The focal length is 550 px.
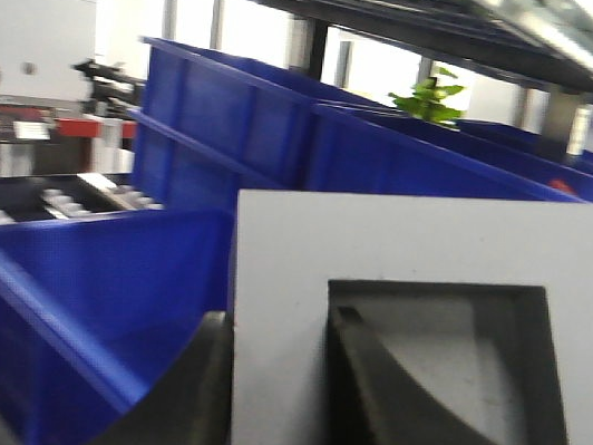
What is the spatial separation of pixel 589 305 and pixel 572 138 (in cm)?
107.1

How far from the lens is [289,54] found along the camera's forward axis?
1.345 m

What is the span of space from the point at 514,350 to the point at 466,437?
0.062m

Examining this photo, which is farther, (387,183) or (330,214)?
(387,183)

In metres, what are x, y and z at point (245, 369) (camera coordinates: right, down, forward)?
(-0.010, 0.030, 0.112)

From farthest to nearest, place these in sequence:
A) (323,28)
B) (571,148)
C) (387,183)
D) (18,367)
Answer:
(323,28), (571,148), (387,183), (18,367)

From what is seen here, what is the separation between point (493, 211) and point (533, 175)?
973 mm

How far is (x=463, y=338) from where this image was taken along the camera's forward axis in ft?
0.423

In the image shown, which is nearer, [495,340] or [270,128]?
[495,340]

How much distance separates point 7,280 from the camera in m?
0.463

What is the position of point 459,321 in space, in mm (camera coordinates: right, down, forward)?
(38, 23, 130)

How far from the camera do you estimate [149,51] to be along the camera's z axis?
1055mm

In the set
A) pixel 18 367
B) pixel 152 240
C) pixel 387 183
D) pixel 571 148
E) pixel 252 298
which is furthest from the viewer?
pixel 571 148

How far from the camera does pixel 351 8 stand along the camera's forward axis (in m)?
1.083

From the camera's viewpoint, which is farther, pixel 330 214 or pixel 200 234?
pixel 200 234

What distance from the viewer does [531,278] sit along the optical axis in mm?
125

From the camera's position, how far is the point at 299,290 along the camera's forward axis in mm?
118

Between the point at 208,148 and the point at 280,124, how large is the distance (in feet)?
0.598

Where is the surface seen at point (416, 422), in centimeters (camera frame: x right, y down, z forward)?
(1.6, 2.8, 7.8)

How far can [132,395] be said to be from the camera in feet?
1.263

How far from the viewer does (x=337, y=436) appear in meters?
0.108

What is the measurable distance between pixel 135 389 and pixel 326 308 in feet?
1.020

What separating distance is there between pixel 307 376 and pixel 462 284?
0.132ft
